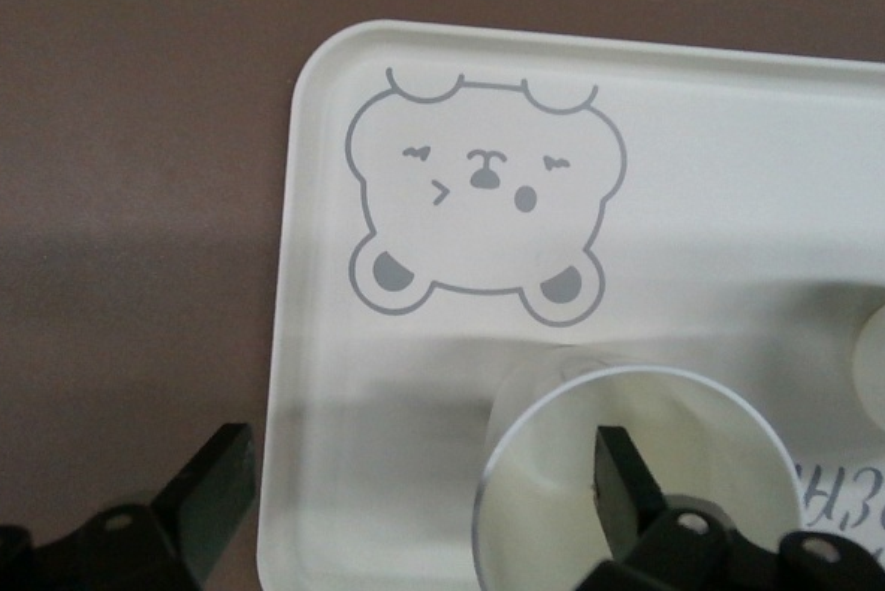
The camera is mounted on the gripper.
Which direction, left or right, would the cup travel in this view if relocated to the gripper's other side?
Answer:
left
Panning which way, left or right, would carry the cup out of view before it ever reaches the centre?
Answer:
left
